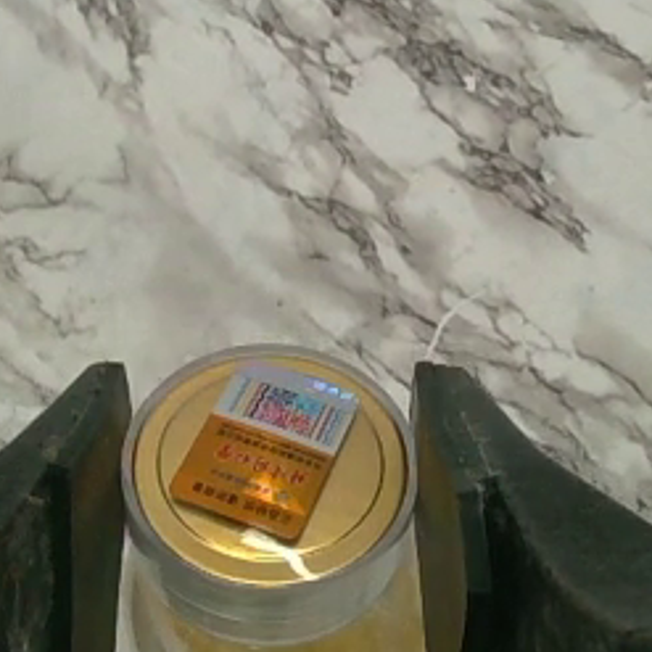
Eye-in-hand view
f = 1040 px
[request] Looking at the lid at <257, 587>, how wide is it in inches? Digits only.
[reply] 1.4
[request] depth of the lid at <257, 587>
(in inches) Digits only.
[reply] 4.9
